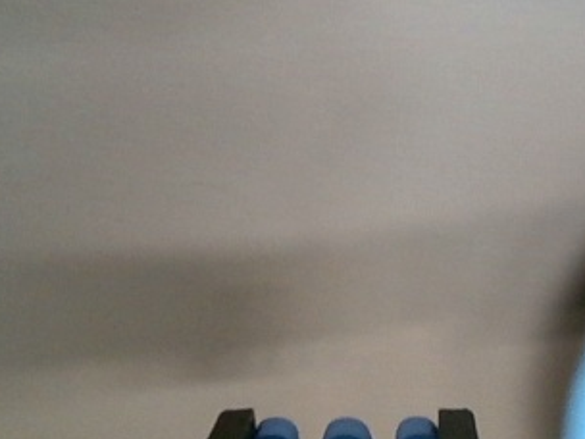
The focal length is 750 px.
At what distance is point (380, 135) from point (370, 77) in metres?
0.017

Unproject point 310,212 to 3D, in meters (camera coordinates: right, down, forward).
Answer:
(0.006, -0.002, 0.224)

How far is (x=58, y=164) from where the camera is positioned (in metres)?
0.217

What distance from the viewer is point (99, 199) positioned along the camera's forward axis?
221 millimetres

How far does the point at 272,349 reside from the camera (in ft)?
0.793

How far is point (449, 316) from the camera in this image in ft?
0.784

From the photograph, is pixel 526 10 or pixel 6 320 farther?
pixel 6 320

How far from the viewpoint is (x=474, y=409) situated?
0.829 feet

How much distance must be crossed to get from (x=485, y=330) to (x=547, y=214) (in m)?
0.044

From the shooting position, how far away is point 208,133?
215 mm

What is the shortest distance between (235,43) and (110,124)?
0.136ft

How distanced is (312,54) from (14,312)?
0.382ft

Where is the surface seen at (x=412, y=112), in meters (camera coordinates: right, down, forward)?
(0.035, -0.031, 0.213)

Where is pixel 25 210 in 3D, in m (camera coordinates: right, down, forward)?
(-0.074, -0.003, 0.222)

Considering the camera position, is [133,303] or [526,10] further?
[133,303]

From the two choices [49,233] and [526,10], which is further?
[49,233]

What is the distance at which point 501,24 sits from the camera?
0.670ft

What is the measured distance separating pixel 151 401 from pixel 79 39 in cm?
11.4

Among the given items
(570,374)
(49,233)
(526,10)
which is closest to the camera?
(526,10)

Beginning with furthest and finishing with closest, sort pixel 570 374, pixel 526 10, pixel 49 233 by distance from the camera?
pixel 570 374
pixel 49 233
pixel 526 10

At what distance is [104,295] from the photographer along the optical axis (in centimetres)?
23.3

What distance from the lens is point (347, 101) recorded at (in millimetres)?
212
